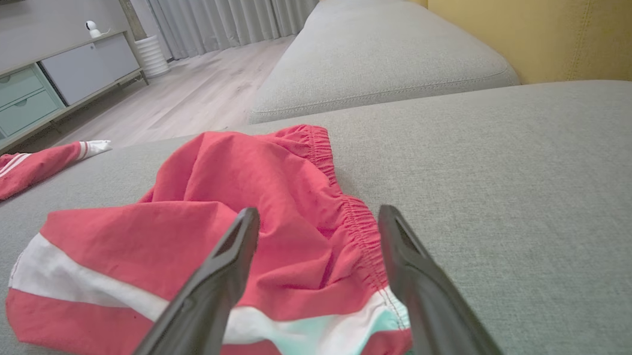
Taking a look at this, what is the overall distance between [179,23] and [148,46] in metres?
0.832

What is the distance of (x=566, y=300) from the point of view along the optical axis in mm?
150

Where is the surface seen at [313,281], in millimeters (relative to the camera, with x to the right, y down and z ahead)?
(-1, 55, 153)

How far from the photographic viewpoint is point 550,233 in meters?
0.182

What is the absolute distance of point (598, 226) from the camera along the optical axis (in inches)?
7.07

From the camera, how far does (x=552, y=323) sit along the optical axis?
14.3cm

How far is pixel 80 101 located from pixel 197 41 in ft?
6.326

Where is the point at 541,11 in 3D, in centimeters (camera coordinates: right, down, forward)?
(38.4, -28.5, 50.1)

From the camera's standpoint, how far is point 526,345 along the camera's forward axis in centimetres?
13.8

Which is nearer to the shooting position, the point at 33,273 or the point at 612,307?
the point at 612,307

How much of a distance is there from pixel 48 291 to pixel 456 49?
0.721 metres

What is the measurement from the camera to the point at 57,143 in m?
1.920

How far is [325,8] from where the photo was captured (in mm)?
1777

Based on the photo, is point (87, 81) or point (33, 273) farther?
point (87, 81)

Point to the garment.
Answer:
(265, 234)

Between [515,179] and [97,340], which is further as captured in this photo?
[515,179]

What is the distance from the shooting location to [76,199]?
348 mm

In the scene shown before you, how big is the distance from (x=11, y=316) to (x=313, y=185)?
211 mm
